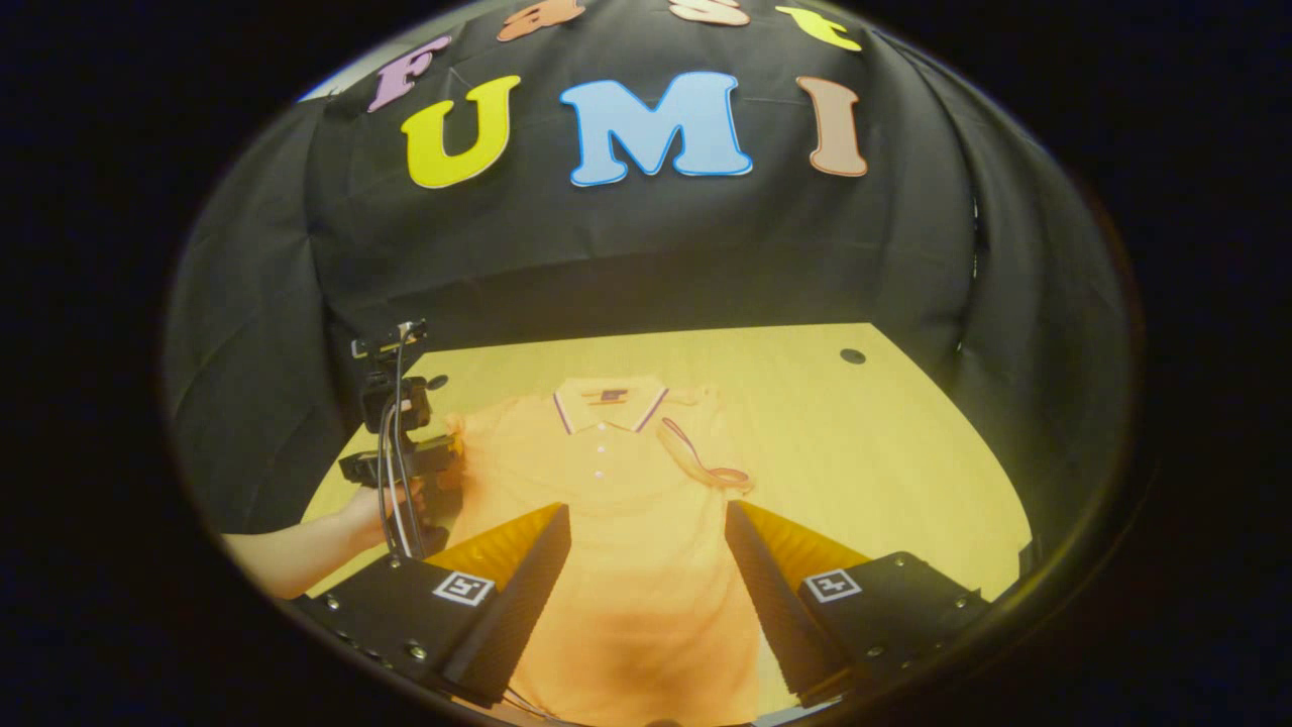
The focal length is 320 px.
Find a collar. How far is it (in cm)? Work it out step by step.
Pixel: (639, 390)
Edges: (556, 407), (659, 403)
Apparent span = sqrt((659 - 556)^2 + (407 - 403)^2) = 103 px
Real span ≈ 15.5 cm
Depth = focal length * real span / apparent span = 320 * 15.5 / 103 = 48.2 cm
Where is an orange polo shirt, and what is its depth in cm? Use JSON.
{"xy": [617, 447], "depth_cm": 40.0}
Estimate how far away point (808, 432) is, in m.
0.393
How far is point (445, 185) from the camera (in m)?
0.480
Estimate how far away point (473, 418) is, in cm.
46.4
